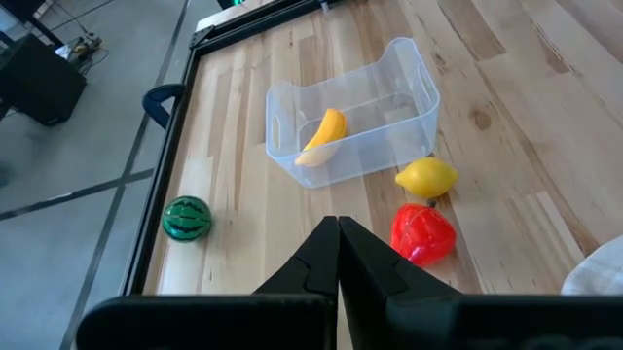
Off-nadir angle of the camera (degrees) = 40
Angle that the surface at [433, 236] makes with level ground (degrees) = 15
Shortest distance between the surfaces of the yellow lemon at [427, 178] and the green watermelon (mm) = 247
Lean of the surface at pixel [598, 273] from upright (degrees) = 90
